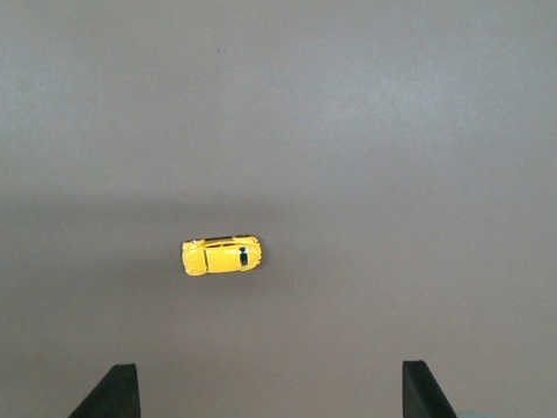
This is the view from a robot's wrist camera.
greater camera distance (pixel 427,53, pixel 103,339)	pixel 103,339
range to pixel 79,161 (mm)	626
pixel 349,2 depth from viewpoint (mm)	571
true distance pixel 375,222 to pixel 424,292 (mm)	124
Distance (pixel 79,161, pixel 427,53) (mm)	491
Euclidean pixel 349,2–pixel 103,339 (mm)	585
